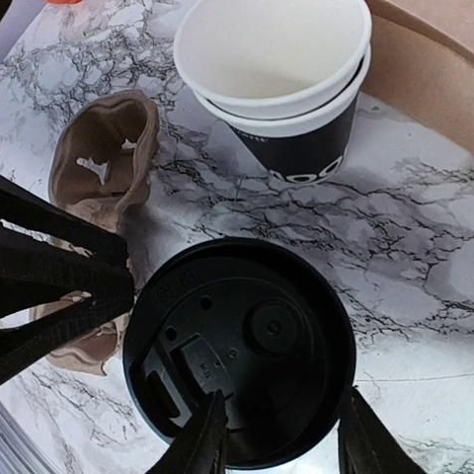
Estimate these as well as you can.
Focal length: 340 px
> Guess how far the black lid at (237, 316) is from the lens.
10.8 cm.
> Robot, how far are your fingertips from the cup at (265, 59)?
12.8 cm.
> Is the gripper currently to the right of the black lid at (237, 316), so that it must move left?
Yes.
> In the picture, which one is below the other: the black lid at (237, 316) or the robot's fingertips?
The robot's fingertips.
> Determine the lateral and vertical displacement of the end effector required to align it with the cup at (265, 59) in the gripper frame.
Left 0.6 cm, then up 9.6 cm.
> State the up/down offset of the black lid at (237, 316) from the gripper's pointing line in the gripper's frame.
Up 1.7 cm.
